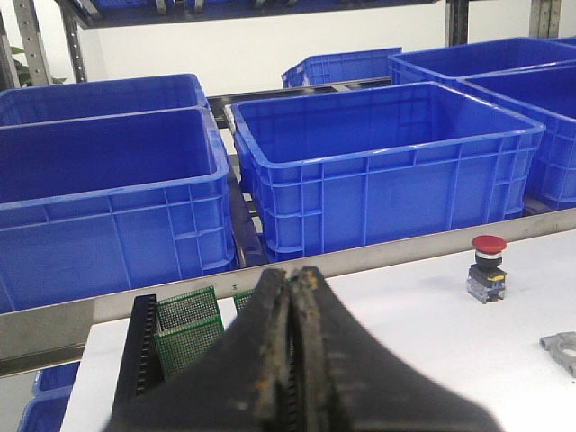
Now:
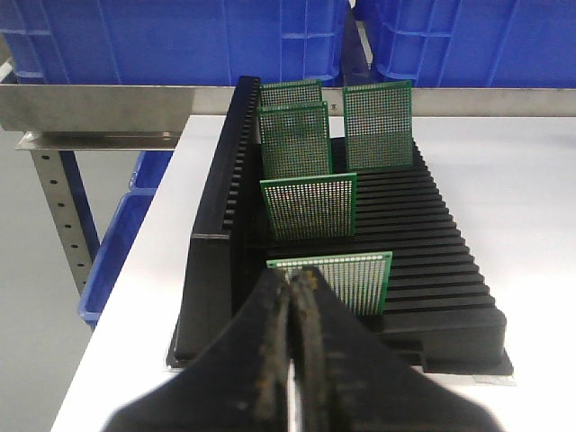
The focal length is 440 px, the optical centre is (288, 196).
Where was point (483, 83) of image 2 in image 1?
[359, 242]
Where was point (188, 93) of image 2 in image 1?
[87, 304]
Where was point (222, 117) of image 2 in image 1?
[126, 321]
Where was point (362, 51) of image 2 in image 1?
[253, 227]
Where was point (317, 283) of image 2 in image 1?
on the gripper
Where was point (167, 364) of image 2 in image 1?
out of view
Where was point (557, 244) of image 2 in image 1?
hidden
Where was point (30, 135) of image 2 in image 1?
out of view
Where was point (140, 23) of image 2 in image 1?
[33, 252]
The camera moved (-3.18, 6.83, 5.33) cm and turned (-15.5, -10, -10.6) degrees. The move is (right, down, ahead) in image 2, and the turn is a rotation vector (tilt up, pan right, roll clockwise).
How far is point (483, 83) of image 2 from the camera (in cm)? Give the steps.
Same point in image 1: (359, 242)
Lens distortion: small
Without the rotation = (359, 242) rotated by (15.5, 10, 10.6) degrees = (442, 142)
Parallax in y = 142 − 83 = 59 px
Pixels from centre = 142 − 196 = -54 px
Depth = (focal length × move down − pixels from centre × move ahead) / parallax = (440 × 6.83 − (-54) × 5.33) / 59 = (3005.2 − (-287.82)) / 59 = 3293.02 / 59 = 55.8 cm
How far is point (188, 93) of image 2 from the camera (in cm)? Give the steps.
Same point in image 1: (87, 304)
Lens distortion: small
Without the rotation = (87, 304) rotated by (15.5, 10, 10.6) degrees = (172, 152)
Parallax in y = 152 − 93 = 59 px
Pixels from centre = 152 − 196 = -44 px
Depth = (focal length × move down − pixels from centre × move ahead) / parallax = (440 × 6.83 − (-44) × 5.33) / 59 = (3005.2 − (-234.52)) / 59 = 3239.72 / 59 = 54.9 cm
